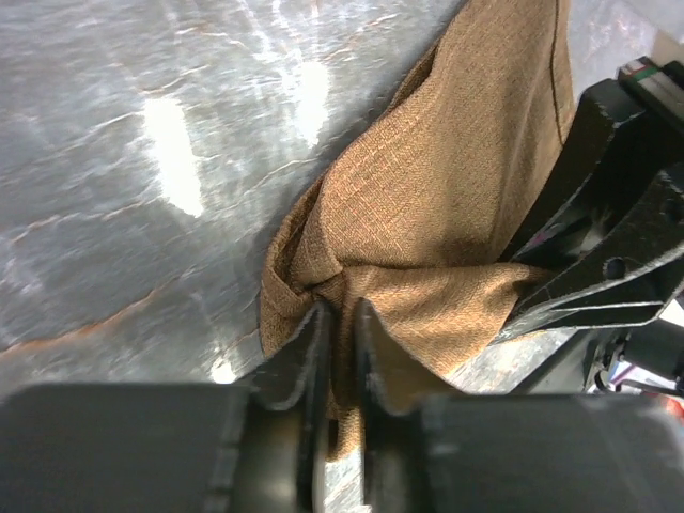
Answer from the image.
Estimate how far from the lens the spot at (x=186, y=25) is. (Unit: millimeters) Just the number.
99
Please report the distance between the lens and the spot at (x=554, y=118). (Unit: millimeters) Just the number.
218
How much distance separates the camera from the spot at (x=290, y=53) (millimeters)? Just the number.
118
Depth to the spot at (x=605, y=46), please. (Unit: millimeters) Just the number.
244
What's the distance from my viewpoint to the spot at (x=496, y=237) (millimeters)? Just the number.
206
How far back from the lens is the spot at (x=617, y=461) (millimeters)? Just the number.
30
